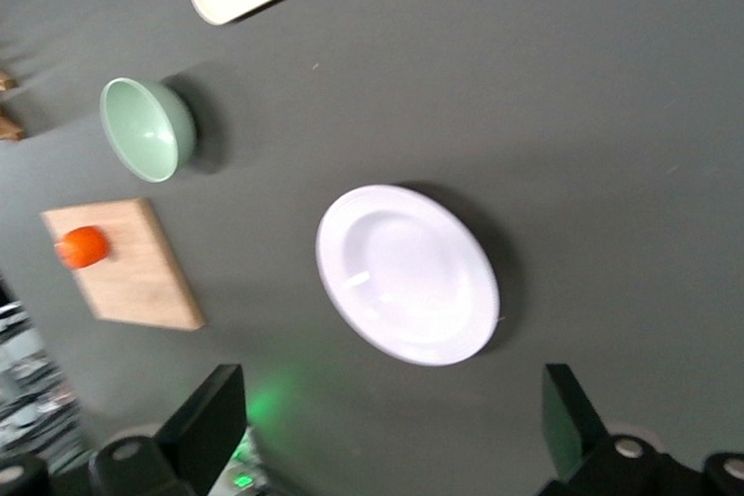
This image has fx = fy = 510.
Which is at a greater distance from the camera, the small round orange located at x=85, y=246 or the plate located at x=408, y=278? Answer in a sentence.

As for the small round orange located at x=85, y=246 and the plate located at x=408, y=278, the farther away is the small round orange.

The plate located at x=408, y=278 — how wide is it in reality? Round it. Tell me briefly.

For the plate located at x=408, y=278, the width is 22 centimeters.

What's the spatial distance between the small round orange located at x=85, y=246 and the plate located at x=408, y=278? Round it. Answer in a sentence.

As the crow flies, the small round orange located at x=85, y=246 to the plate located at x=408, y=278 is 64 centimeters.

